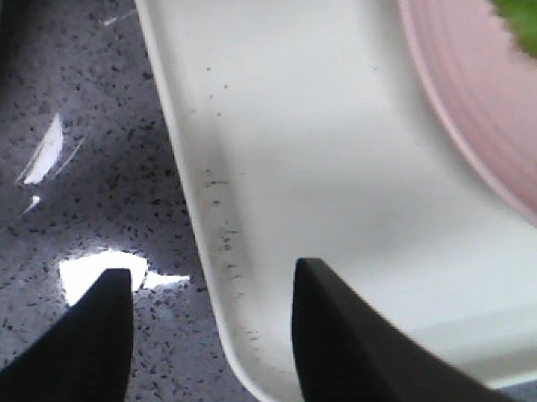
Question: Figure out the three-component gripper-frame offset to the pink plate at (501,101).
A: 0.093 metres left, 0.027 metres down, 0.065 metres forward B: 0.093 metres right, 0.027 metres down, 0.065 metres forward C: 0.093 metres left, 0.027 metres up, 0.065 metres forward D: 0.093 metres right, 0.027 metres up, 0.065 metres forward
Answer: D: 0.093 metres right, 0.027 metres up, 0.065 metres forward

